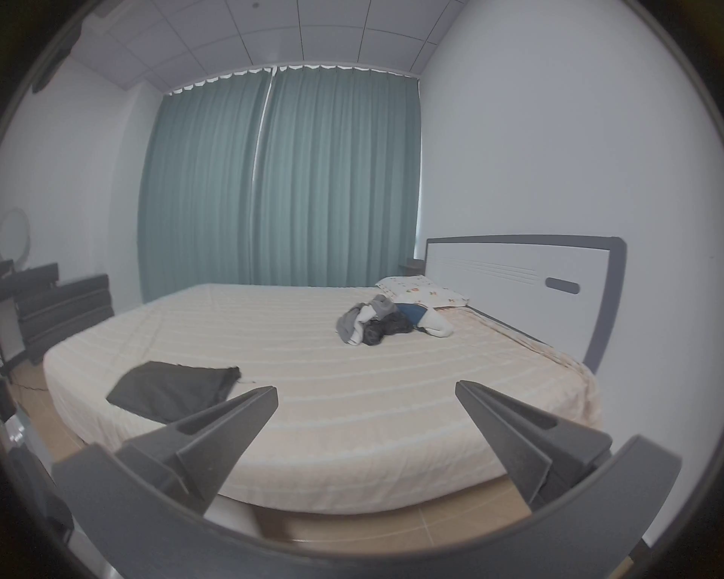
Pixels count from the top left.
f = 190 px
Looking at this photo, what's the depth of the spot at 220,146? About 148 centimetres
please estimate depth for the spot at 395,283 About 144 centimetres
distance from camera to the spot at 377,179? About 182 centimetres
What's the straight distance from the spot at 395,283 over to the spot at 245,340? About 108 centimetres
Which sits in front relative to the camera, the spot at 245,340 or the spot at 198,266? The spot at 245,340
how far away is the spot at 349,265 from the camera in this shot About 198 centimetres
How far back from the lens is the spot at 223,167? About 155 centimetres
